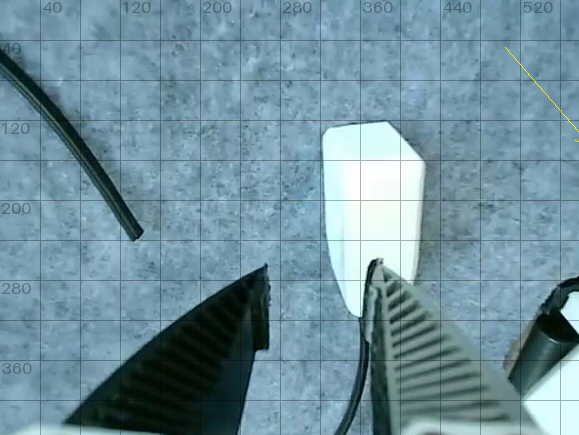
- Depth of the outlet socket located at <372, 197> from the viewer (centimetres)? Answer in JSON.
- {"estimate_cm": 12.4}
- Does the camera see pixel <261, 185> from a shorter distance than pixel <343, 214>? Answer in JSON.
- {"estimate": false}
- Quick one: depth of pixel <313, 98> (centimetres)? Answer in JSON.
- {"estimate_cm": 13.8}
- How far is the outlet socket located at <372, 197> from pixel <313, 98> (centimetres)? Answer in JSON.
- {"estimate_cm": 3.4}
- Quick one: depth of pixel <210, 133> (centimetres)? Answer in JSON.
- {"estimate_cm": 14.1}
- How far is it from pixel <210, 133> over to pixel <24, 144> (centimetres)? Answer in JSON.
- {"estimate_cm": 5.0}
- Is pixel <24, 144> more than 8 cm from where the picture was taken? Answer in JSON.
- {"estimate": true}
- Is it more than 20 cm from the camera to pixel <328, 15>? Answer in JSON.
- {"estimate": false}
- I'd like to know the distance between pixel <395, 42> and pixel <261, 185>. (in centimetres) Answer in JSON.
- {"estimate_cm": 5.4}
